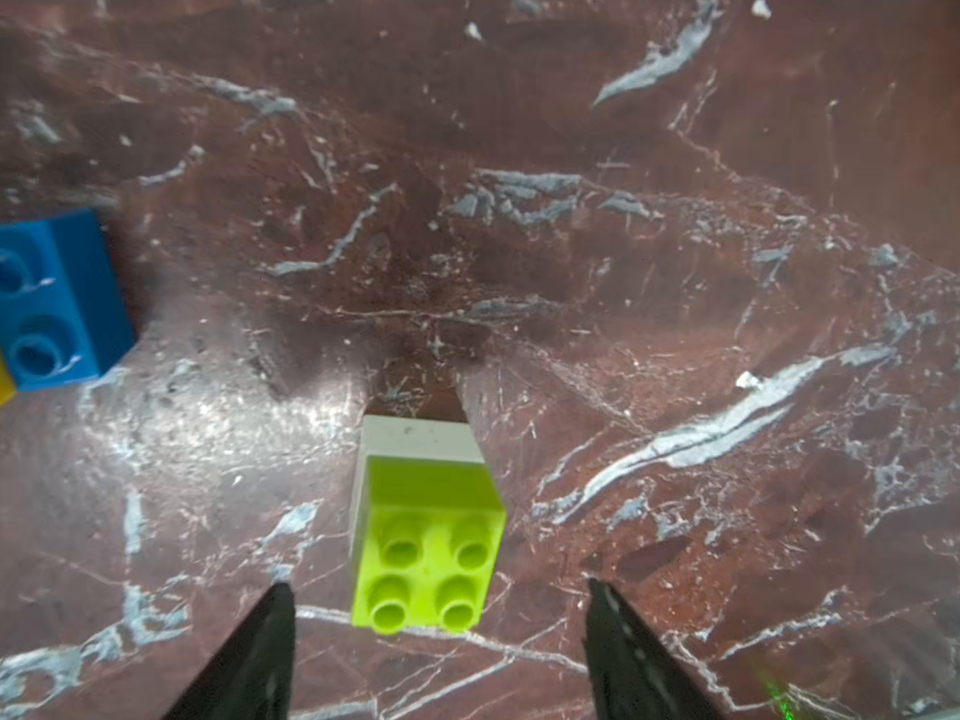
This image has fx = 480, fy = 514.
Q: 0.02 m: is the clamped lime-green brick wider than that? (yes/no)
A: yes
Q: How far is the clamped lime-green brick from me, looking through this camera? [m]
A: Its depth is about 0.11 m.
